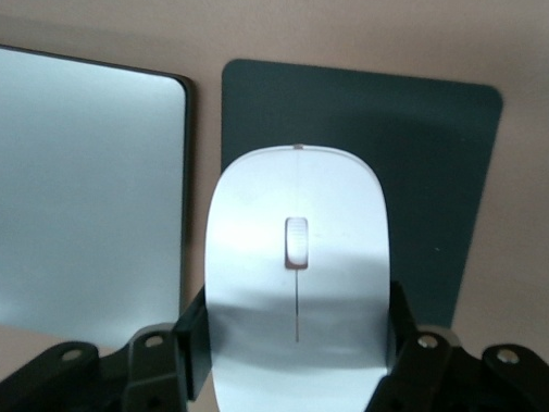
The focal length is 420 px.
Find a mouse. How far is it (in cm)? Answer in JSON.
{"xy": [297, 253], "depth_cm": 12.6}
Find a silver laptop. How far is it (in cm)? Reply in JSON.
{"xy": [82, 140], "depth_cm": 25.9}
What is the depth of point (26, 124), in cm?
25.9
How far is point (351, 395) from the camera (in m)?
0.14
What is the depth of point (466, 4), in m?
0.23
